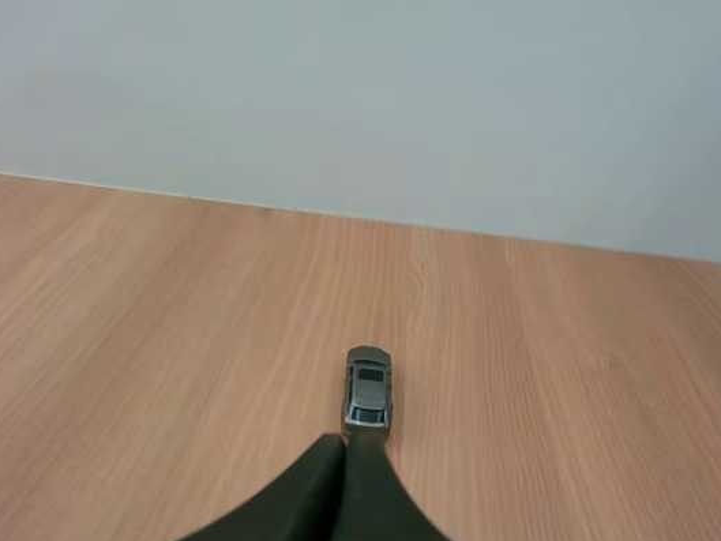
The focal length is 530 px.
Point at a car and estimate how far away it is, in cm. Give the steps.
Position in the image: (368, 408)
Opposite edges: (345, 392), (391, 392)
Apparent size = 391 - 345 = 46 px
Actual size ≈ 2.5 cm
Depth = focal length × actual size / apparent size = 530 × 2.5 / 46 = 28.8 cm
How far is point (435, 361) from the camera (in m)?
0.338
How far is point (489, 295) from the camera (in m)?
0.408
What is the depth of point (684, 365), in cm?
36.8
